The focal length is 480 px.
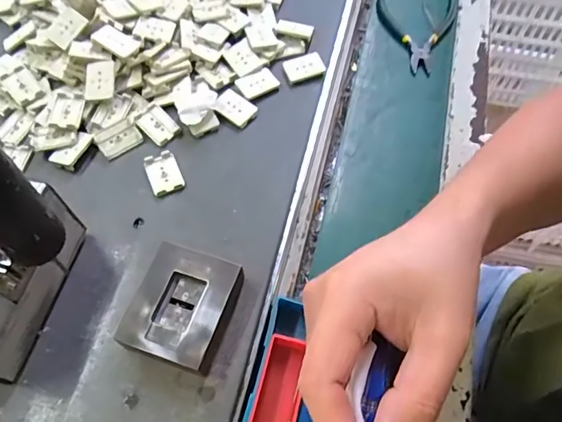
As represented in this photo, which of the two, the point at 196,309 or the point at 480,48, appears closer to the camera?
the point at 196,309

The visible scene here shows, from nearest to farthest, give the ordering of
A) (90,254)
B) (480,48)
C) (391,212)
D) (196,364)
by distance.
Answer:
(196,364) → (90,254) → (391,212) → (480,48)

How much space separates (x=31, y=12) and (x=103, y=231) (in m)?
0.27

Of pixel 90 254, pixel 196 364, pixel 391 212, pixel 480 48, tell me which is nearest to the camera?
pixel 196 364

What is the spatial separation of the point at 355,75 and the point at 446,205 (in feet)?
1.06

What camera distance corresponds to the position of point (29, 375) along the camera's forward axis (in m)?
0.35

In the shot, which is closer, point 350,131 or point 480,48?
point 350,131

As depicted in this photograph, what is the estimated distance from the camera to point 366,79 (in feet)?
1.71

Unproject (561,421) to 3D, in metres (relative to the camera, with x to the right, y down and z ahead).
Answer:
(0.193, 0.145, 0.333)

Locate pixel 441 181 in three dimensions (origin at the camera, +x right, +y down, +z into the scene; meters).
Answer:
(0.153, -0.028, 0.462)

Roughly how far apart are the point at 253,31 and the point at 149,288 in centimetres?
28.5

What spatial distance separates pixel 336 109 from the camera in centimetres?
50.1

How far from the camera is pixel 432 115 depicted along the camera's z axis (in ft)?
1.63

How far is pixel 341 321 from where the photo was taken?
19.6 centimetres

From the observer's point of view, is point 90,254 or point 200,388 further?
point 90,254

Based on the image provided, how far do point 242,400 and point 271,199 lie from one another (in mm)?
163

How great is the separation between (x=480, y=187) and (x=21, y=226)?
0.24 metres

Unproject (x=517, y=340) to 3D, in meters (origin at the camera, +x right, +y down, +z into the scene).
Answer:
(0.208, 0.114, 0.426)

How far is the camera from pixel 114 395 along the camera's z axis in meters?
0.34

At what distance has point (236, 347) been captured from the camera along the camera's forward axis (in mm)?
358

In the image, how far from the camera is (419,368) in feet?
0.64

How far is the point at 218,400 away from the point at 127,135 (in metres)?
0.24

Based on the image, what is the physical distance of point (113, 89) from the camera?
0.45 metres
